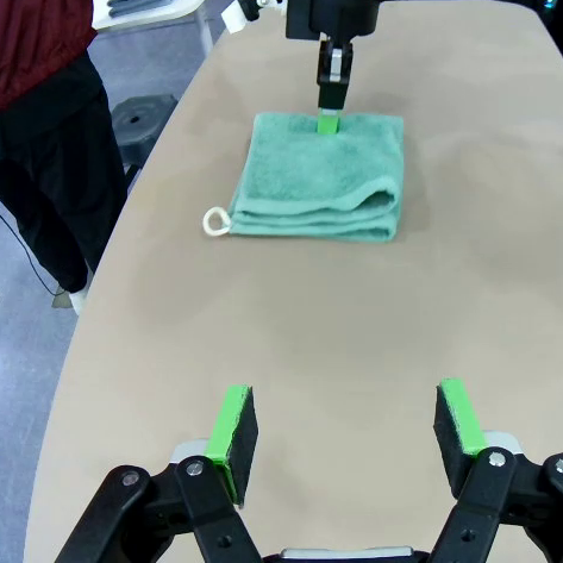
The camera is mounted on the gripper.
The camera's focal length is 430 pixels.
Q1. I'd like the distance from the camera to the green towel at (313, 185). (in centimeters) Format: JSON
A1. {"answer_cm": 43.6}

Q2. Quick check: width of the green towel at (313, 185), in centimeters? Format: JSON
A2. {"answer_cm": 16.9}

